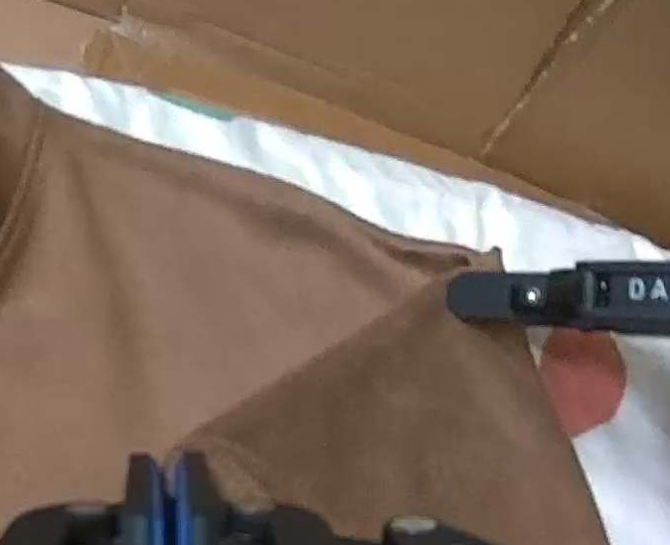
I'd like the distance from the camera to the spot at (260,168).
about 28.5cm
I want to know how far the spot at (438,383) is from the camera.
about 23.9cm
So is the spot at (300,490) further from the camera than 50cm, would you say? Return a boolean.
false
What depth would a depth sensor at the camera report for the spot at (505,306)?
about 25.4cm
